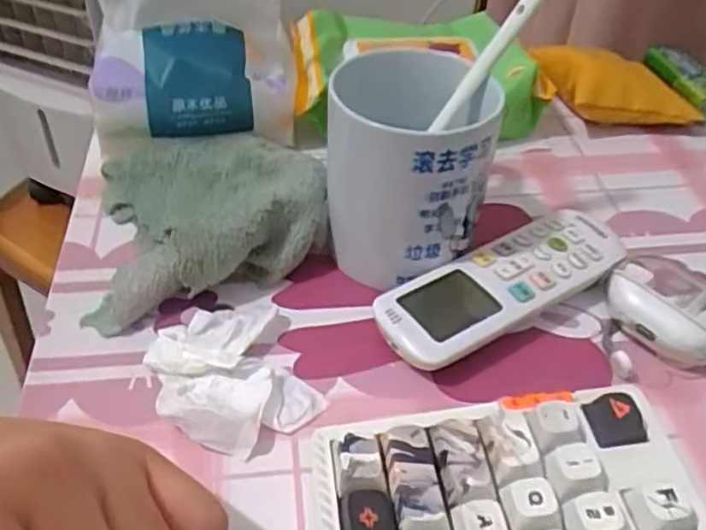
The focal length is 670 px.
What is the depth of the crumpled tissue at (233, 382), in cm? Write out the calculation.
Edge pixels: (153, 371), (275, 306)
Real span parallel to the image plane ≈ 6.2 cm
Apparent span = √((275 - 153)² + (371 - 306)²) = 138 px
Distance from the camera = focal length · real span / apparent span = 670 · 6.2 / 138 = 30.1 cm
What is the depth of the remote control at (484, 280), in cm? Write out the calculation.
Edge pixels: (387, 344), (614, 233)
Real span parallel to the image plane ≈ 12.7 cm
Apparent span = √((614 - 387)² + (344 - 233)²) = 253 px
Distance from the camera = focal length · real span / apparent span = 670 · 12.7 / 253 = 33.6 cm
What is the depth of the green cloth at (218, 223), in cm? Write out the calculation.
Edge pixels: (80, 321), (325, 240)
Real span parallel to the image plane ≈ 13.9 cm
Apparent span = √((325 - 80)² + (321 - 240)²) = 258 px
Distance from the camera = focal length · real span / apparent span = 670 · 13.9 / 258 = 36.1 cm
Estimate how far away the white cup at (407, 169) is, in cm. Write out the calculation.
Edge pixels: (392, 48), (390, 289)
Real span parallel to the image plane ≈ 12.1 cm
Apparent span = √((392 - 390)² + (289 - 48)²) = 241 px
Distance from the camera = focal length · real span / apparent span = 670 · 12.1 / 241 = 33.6 cm
